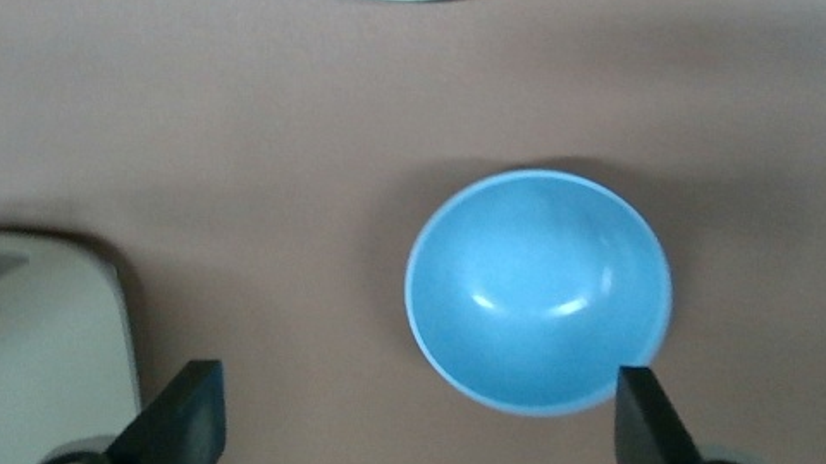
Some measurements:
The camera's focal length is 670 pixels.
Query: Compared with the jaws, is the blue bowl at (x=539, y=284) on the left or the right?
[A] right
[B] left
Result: A
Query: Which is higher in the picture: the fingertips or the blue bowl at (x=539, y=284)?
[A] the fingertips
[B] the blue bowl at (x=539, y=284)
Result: B
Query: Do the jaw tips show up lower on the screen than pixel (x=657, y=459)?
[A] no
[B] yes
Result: A
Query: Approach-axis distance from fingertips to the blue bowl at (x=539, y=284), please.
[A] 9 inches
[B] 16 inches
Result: A
